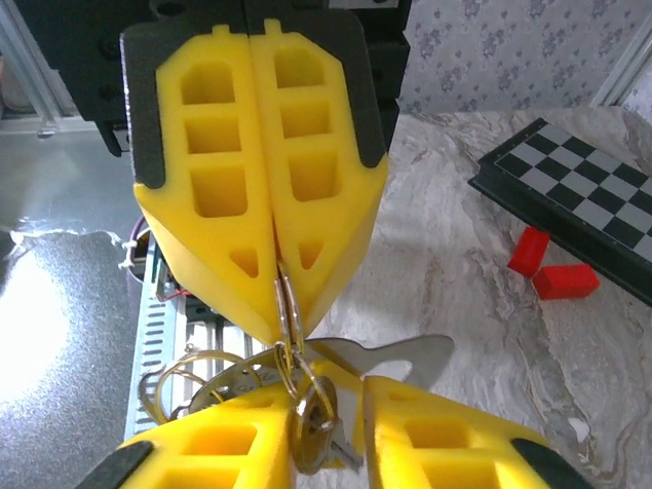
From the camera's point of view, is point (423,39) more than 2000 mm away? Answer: No
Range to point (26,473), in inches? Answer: That's 13.1 in.
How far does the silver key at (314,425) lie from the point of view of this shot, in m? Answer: It's roughly 0.080 m from the lens.
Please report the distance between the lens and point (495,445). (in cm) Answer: 6.2 cm from the camera.
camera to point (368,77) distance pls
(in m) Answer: Roughly 0.088 m from the viewpoint.
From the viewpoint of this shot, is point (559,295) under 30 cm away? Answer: No
